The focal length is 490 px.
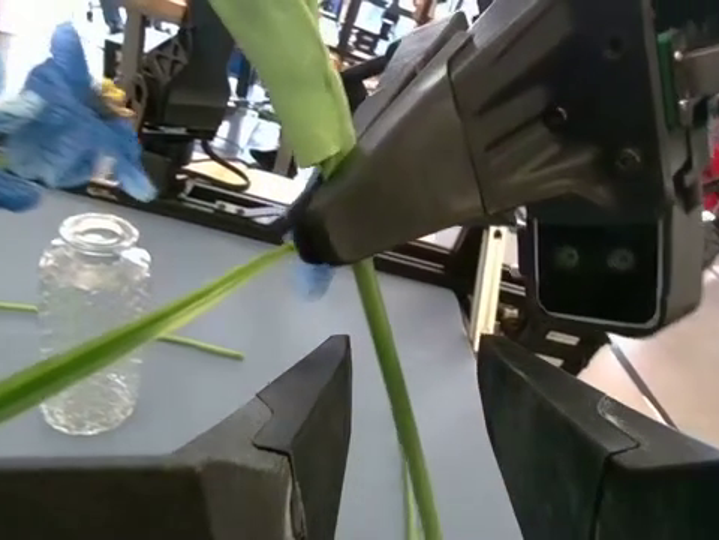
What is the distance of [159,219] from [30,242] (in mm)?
121

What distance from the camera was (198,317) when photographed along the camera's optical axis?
412mm

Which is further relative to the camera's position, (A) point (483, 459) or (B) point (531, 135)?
(A) point (483, 459)

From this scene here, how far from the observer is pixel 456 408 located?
0.422 metres

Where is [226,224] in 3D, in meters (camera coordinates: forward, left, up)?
(0.527, 0.143, 0.049)

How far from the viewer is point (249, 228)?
53.1 cm

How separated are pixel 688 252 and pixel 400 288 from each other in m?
0.424

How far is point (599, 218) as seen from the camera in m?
0.112

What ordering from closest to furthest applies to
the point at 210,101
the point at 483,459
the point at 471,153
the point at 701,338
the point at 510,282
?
the point at 471,153
the point at 483,459
the point at 210,101
the point at 510,282
the point at 701,338

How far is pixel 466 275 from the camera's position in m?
0.565

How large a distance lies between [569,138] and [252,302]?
37.9 centimetres

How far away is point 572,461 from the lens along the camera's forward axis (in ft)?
0.211

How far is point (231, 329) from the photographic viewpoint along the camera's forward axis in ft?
1.356

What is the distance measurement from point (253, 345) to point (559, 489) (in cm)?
35.9

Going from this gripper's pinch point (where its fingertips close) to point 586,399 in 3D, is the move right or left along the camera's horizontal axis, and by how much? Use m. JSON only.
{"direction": "right", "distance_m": 0.022}

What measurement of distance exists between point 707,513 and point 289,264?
0.490 meters

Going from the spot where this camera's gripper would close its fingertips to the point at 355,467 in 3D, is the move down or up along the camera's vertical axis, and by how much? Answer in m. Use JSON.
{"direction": "down", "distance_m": 0.119}

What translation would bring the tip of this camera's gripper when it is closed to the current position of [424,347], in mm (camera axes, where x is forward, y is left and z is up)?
(369, -52, -56)

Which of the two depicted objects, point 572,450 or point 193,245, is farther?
point 193,245

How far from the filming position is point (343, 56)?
168.7 cm

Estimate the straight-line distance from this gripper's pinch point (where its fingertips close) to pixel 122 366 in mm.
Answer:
238

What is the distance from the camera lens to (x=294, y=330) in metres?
0.436

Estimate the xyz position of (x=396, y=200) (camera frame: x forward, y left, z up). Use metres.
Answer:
(0.090, -0.007, 0.013)

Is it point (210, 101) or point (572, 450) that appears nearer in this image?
point (572, 450)

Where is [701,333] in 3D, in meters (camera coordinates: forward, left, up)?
(2.810, -2.031, -0.378)

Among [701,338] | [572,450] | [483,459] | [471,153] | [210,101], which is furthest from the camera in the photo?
[701,338]

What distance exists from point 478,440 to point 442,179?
1.159 ft
